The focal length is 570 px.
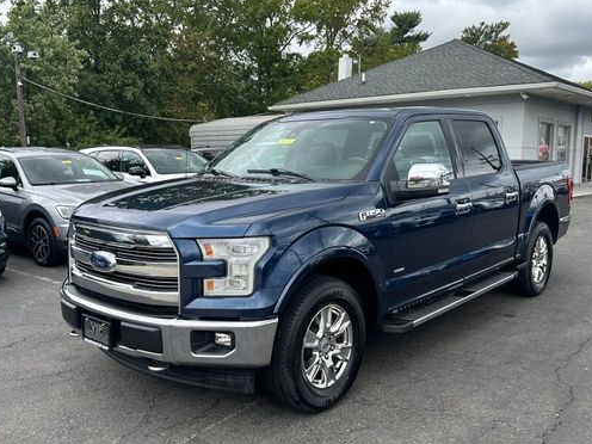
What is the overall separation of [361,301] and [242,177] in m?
1.31

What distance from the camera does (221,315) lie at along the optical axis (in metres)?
3.09

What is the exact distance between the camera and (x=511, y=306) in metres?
5.94

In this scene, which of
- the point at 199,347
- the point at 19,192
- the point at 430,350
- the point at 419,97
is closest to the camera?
the point at 199,347

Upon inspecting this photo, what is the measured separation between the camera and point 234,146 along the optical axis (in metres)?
5.11

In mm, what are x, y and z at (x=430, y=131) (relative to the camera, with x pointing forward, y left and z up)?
(4684, -1085, 730)

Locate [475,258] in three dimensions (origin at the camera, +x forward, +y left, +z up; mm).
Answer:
(4958, -1529, -310)

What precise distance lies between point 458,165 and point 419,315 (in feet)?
4.71

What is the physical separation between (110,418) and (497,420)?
91.0 inches

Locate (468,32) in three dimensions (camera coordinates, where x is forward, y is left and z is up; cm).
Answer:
(5762, -1712, 1882)

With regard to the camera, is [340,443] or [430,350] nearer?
[340,443]

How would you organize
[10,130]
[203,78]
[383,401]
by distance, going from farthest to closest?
[203,78] > [10,130] > [383,401]

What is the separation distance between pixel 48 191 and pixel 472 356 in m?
6.07

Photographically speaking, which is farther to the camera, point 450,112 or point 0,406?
point 450,112

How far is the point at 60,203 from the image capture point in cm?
758

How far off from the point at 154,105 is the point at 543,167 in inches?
1241

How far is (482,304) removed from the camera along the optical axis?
5.98m

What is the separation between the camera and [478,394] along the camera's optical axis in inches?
150

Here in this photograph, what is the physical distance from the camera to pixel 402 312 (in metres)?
4.21

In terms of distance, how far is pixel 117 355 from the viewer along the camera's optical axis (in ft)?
11.2

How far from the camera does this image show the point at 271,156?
179 inches

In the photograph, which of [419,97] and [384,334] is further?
[419,97]

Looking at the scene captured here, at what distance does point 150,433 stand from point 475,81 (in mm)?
17519
